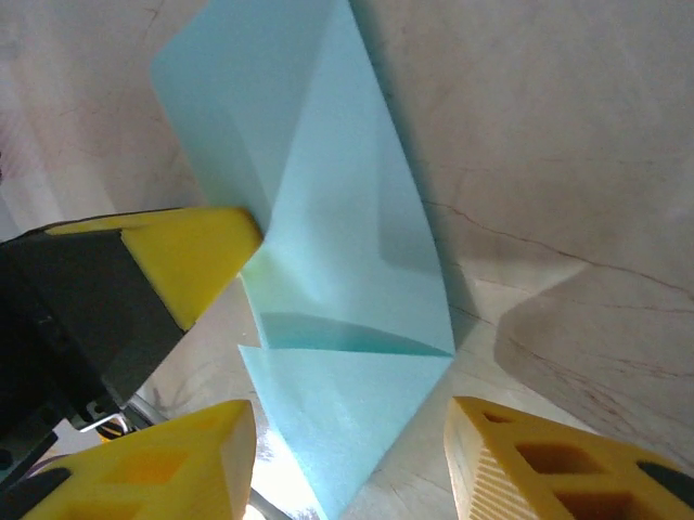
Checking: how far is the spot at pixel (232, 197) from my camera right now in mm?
The spot at pixel (232, 197) sits about 150 mm away.
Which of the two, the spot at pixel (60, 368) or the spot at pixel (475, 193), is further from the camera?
The spot at pixel (60, 368) is deeper.
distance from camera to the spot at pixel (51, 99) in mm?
The depth is 249 mm.
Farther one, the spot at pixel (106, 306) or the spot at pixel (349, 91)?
Probably the spot at pixel (106, 306).
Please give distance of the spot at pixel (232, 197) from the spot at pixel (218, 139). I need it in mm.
Looks like 20 mm.
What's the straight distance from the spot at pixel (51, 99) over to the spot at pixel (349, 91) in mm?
It's about 237 mm.
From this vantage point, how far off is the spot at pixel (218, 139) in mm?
Looks like 142 mm.
